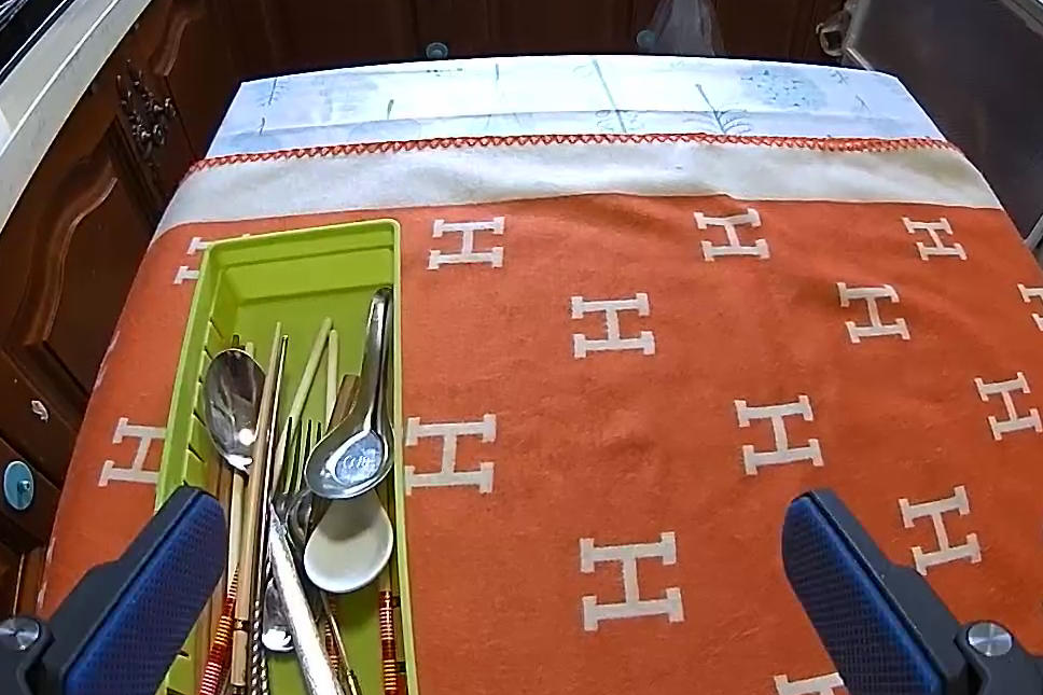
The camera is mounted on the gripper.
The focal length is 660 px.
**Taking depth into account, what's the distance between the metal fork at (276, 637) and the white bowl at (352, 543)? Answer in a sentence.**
From the metal fork at (276, 637) to the white bowl at (352, 543) it is 5.8 cm.

